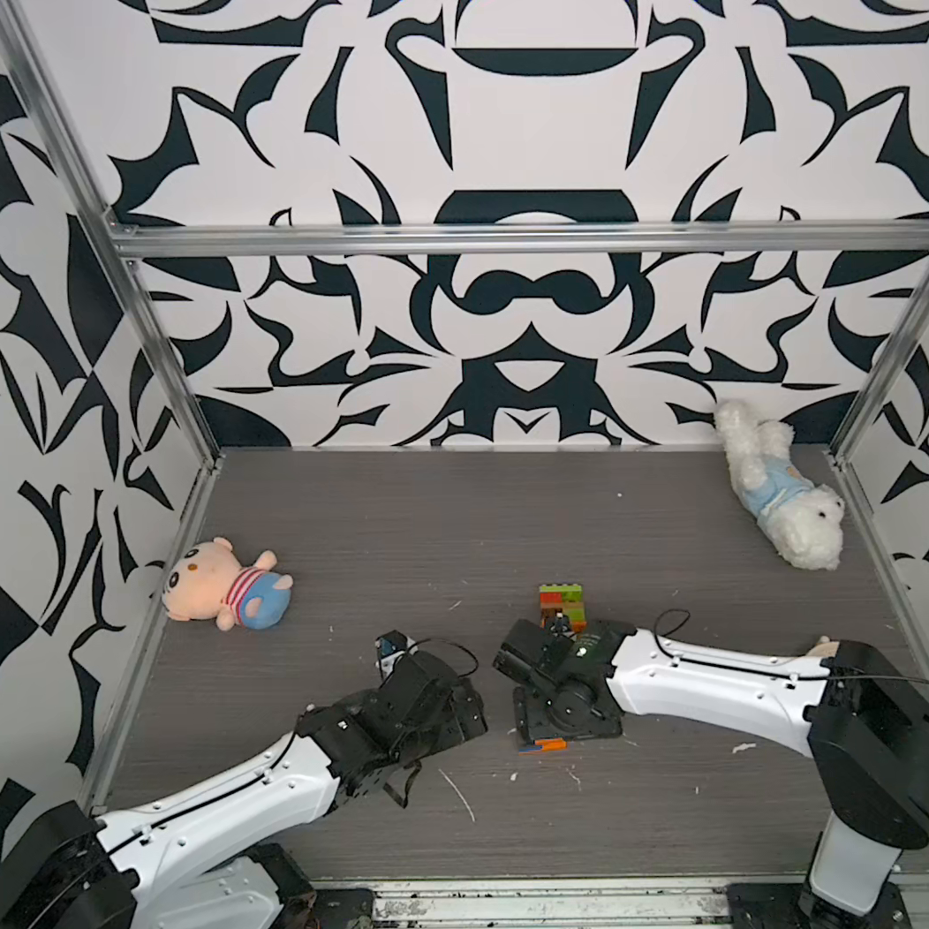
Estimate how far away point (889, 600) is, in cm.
106.6
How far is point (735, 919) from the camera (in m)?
0.75
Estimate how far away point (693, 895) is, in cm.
77.7
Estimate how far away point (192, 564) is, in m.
0.95
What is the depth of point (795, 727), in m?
0.48
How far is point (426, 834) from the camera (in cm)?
81.6
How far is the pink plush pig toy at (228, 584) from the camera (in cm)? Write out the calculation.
Endpoints: (163, 570), (292, 597)
Physical size ≈ 18.5 cm
Apparent size = √((292 − 163)² + (597 − 570)²) = 132 px
Focal length ≈ 670 px
Depth = focal length × physical size ÷ apparent size = 670 × 18.5 ÷ 132 = 93.9 cm
